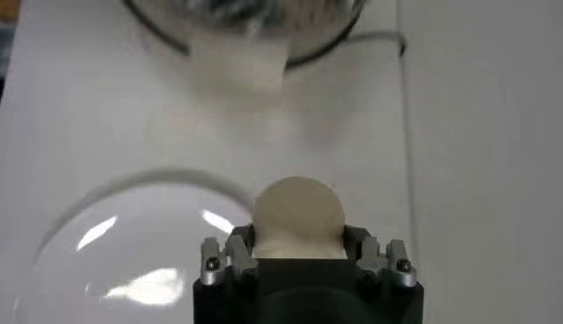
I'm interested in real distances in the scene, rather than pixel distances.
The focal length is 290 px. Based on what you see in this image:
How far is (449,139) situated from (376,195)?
0.142 m

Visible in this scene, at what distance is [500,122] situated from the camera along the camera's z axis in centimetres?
35.6

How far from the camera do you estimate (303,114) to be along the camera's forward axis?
0.420 metres

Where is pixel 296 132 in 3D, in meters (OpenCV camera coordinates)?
(0.017, -0.046, 0.413)

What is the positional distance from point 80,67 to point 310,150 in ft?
1.030

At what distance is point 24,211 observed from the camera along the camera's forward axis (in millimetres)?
329

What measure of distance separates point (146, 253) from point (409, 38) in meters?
0.505

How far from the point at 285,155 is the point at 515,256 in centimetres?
30.0

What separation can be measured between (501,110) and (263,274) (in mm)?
366

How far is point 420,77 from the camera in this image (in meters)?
0.474

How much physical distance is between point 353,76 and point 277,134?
0.154 m

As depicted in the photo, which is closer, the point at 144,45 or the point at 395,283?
the point at 395,283

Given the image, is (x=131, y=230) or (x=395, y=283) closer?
(x=395, y=283)

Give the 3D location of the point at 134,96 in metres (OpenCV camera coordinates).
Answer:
(-0.193, -0.088, 0.372)

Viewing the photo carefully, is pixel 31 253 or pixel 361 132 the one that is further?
pixel 361 132

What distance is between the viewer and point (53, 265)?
32.1cm

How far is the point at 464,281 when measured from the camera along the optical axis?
0.404m

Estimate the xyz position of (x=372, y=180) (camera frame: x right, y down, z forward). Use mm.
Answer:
(129, 23, 429)

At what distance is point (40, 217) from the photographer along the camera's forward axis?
1.086 feet

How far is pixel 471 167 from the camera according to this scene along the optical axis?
398mm

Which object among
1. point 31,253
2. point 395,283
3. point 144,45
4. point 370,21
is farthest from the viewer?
point 370,21

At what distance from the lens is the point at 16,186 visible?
33.1cm

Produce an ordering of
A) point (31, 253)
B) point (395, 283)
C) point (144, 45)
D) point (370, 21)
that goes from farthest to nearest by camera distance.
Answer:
point (370, 21) → point (144, 45) → point (31, 253) → point (395, 283)
